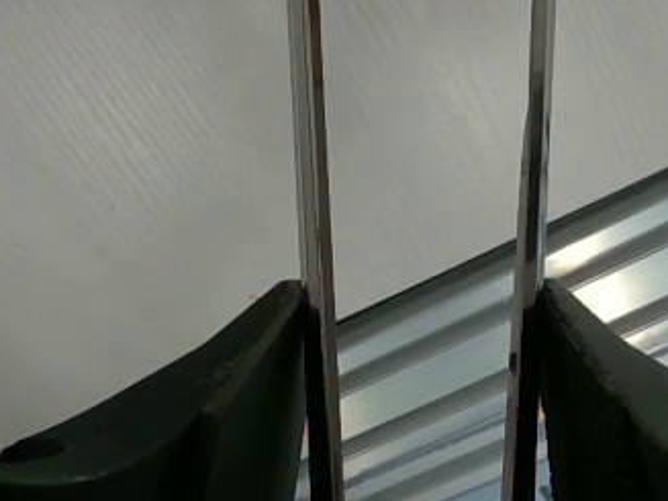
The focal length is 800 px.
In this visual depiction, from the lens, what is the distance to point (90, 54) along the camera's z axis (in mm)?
273

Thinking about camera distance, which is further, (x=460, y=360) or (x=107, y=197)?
(x=460, y=360)

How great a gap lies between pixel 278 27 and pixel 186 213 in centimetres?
7.9

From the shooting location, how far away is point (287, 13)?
0.260 meters

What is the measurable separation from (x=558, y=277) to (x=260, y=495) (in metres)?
0.211

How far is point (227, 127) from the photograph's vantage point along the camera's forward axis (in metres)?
0.282

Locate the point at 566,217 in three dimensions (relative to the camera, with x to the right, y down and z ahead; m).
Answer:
(0.086, -0.012, 0.287)

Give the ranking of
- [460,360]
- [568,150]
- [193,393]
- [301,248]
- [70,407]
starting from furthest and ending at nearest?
[70,407]
[460,360]
[301,248]
[568,150]
[193,393]

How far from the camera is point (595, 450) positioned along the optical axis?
9.4 cm

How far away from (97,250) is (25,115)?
0.056 meters

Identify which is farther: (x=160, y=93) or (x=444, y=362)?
(x=444, y=362)

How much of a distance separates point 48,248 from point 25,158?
0.037 meters

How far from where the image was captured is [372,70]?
26.7 cm

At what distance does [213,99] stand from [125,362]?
0.121 meters

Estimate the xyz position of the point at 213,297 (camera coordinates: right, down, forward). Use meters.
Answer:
(-0.046, 0.018, 0.316)

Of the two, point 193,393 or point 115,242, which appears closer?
point 193,393

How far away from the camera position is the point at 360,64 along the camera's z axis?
0.266 m

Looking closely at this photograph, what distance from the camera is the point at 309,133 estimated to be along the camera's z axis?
0.912ft

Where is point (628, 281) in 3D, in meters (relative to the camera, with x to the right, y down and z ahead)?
(0.112, 0.012, 0.296)

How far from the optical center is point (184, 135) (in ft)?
0.935

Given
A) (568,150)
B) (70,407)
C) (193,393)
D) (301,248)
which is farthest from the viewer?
(70,407)

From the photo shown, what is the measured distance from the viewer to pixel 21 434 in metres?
0.359

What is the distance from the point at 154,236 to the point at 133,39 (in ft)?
0.242
